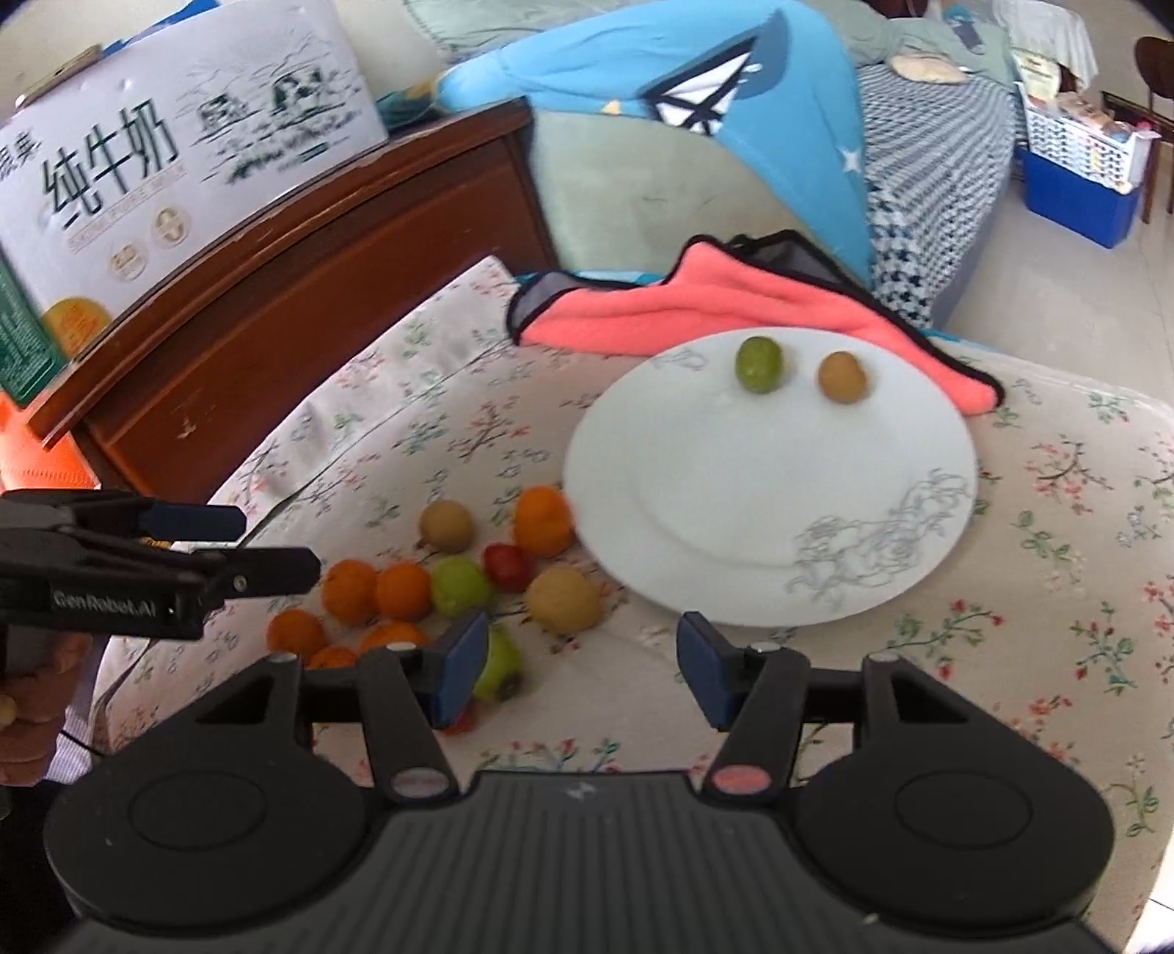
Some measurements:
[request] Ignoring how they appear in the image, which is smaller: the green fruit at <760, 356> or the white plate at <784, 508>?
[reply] The green fruit.
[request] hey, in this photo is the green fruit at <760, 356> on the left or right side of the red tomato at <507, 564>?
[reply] Right.
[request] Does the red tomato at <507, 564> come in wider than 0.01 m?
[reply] Yes.
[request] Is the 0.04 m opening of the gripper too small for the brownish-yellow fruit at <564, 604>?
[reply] No.
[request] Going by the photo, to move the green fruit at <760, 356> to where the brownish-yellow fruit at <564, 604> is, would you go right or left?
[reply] Left.
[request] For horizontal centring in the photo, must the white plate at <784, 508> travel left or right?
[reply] Left.
